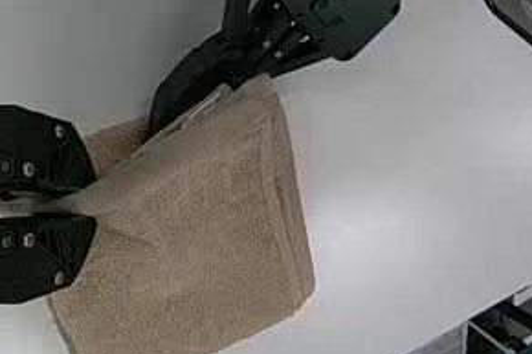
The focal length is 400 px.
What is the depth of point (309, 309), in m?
0.405
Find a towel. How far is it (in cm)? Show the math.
Position in the image: (197, 276)
Endpoints: (124, 122), (221, 348)
Size in the image = sqrt((221 - 124)^2 + (348 - 122)^2) = 246 px
Physical size: about 18.6 cm
Distance from the camera = focal length * physical size / size in the image = 400 * 18.6 / 246 = 30.2 cm
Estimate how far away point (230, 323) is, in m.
0.310
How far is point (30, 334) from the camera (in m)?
0.301
